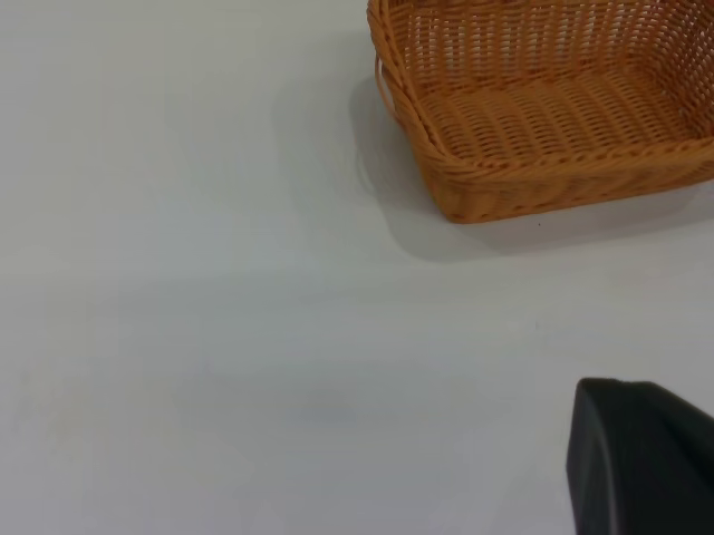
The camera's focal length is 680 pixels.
Question: How far would I have to move to get from the brown basket at pixel column 546, row 110 to the spot at column 271, row 266 in a straight line? Give it in centimetres.
Answer: roughly 26.4 centimetres

Question: Tell me how far into the scene the brown basket at pixel column 546, row 110 sits, measured from the camera. Give it in centimetres.
Answer: roughly 55.0 centimetres

Question: Depth reading at the spot at column 377, row 37? Give it in centimetres.
Answer: roughly 45.3 centimetres

Question: Measure the straight-line distance from the spot at column 377, row 37 to the spot at column 523, row 457. Give it in centimetres.
Answer: roughly 28.0 centimetres

Question: Estimate the distance between the camera and the spot at column 88, row 362. Give it in centimetres.
Answer: roughly 40.9 centimetres

